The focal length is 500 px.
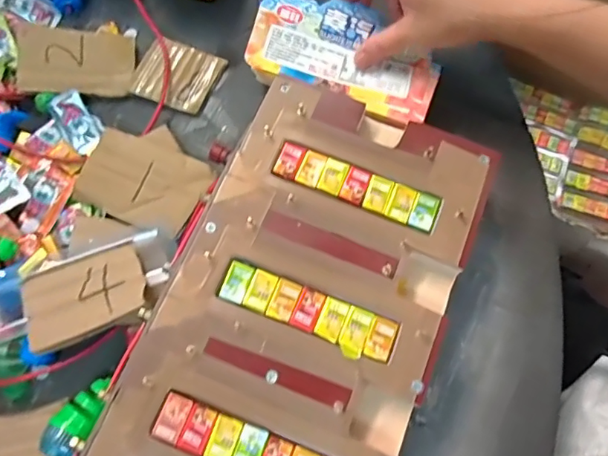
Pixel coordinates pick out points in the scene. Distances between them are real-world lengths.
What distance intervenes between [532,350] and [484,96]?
0.224 metres

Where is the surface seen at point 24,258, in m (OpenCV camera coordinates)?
(-0.215, 0.023, 0.396)

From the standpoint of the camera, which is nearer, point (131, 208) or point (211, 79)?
point (131, 208)

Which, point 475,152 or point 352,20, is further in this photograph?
point 352,20

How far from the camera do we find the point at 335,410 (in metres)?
0.314

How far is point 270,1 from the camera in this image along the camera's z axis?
0.403 metres

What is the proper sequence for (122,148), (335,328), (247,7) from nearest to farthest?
(335,328) < (122,148) < (247,7)

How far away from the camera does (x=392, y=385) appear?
0.319 m

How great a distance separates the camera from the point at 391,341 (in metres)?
0.326

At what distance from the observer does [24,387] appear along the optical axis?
0.375 metres

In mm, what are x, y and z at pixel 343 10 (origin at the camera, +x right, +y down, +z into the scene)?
(33, -181, 410)

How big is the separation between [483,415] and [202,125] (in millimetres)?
323

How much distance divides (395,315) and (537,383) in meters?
0.148

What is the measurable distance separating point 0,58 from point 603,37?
0.494 meters

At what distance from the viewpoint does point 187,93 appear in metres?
0.439

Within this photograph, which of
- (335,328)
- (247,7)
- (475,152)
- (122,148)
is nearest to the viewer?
(335,328)

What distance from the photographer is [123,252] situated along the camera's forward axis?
0.378 meters

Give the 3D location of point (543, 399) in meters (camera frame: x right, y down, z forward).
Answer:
(0.186, 0.132, 0.389)

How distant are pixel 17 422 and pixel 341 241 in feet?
0.854

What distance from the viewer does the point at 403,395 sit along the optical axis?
319 mm

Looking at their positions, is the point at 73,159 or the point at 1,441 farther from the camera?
the point at 73,159

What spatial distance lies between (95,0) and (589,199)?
751 mm

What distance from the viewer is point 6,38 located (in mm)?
457
